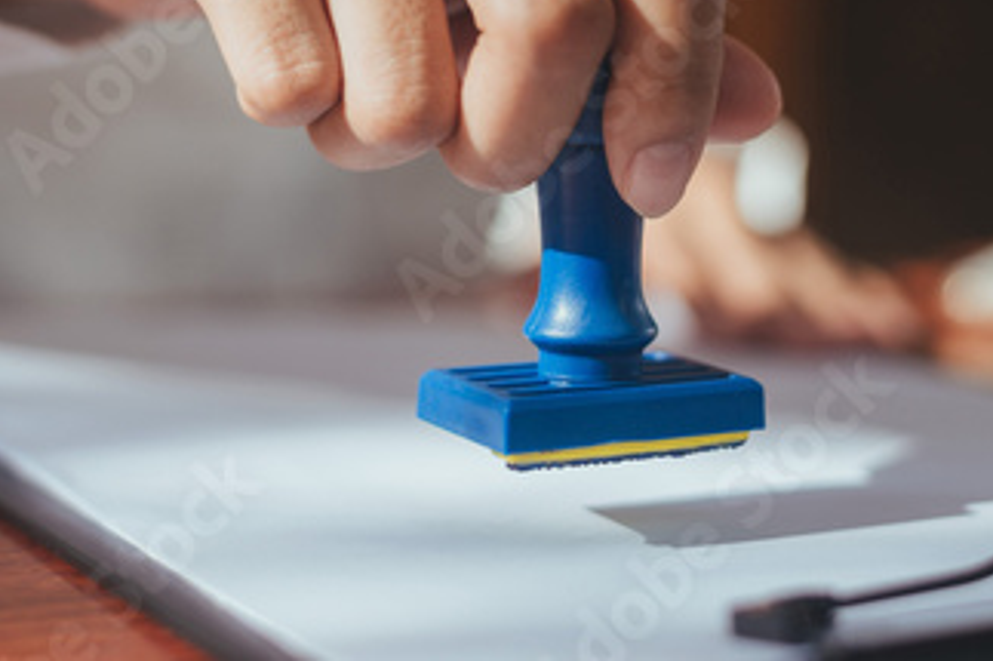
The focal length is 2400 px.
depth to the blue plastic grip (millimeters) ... 441
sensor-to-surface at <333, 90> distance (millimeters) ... 438
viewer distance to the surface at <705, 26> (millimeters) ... 434
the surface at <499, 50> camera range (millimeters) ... 424
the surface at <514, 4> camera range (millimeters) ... 421
